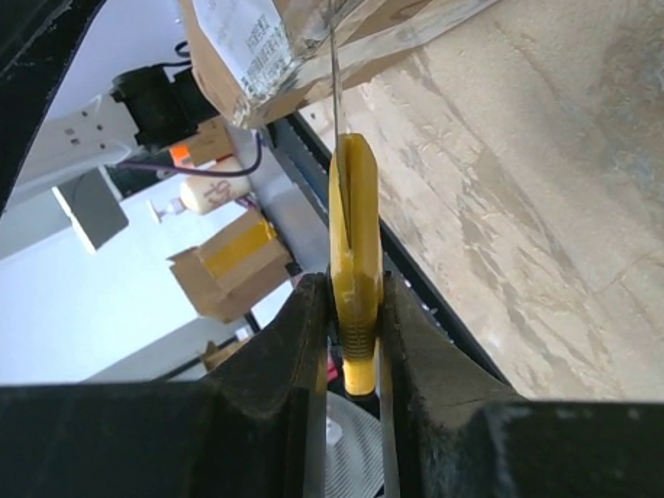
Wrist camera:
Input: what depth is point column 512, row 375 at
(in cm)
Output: 34.2 centimetres
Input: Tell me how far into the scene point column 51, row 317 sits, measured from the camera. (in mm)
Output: 2504 millimetres
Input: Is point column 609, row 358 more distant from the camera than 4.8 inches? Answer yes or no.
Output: Yes
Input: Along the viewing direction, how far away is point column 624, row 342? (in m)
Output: 0.208 metres
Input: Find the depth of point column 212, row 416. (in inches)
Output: 1.6 inches
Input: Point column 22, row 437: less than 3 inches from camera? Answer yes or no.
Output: Yes
